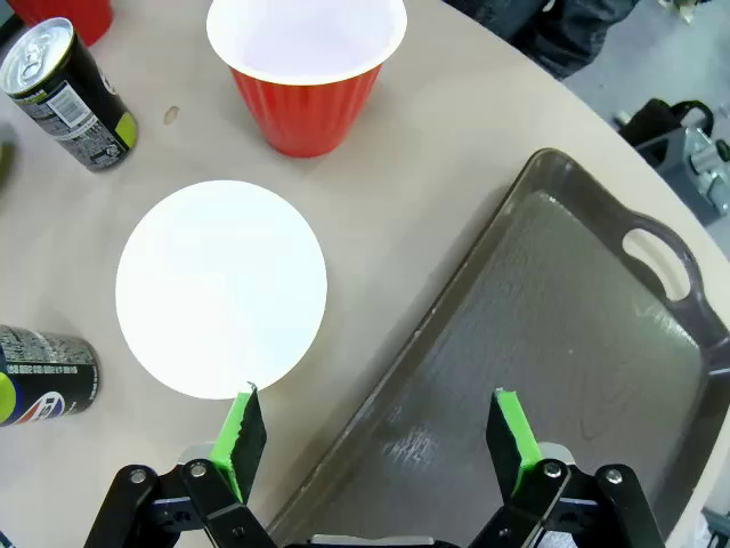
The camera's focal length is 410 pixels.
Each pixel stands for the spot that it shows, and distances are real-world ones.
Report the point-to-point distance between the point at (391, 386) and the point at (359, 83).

16.9 cm.

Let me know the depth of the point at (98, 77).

18.2 cm.

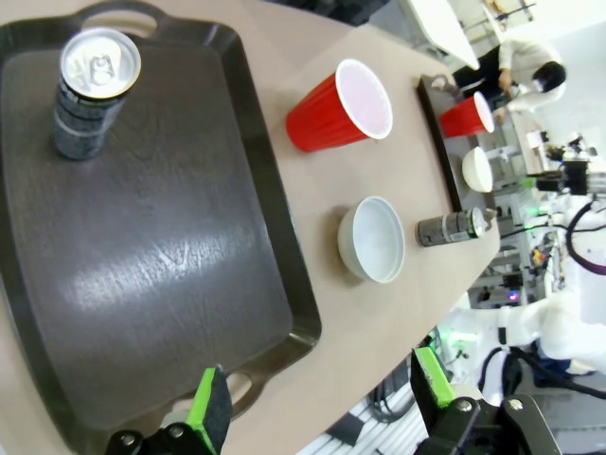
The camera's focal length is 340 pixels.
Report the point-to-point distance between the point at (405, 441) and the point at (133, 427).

87.3 cm.

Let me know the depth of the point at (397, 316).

52.9 cm.

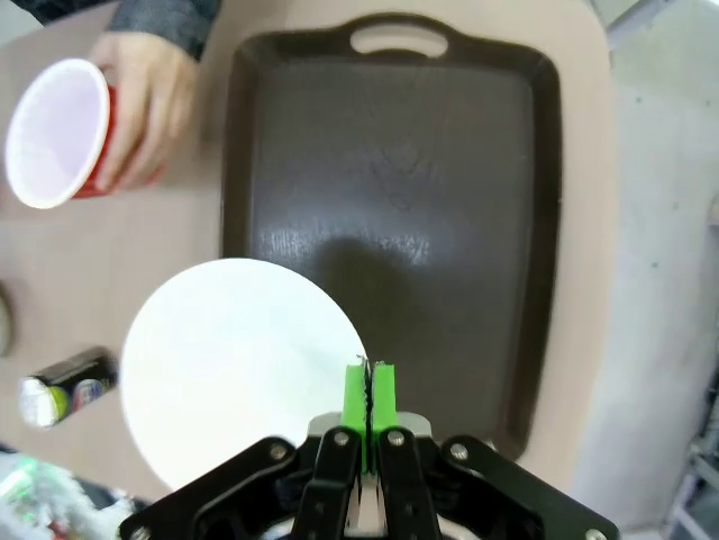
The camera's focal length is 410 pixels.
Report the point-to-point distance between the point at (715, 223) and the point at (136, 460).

187.6 cm.

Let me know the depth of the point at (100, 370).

34.3 cm.

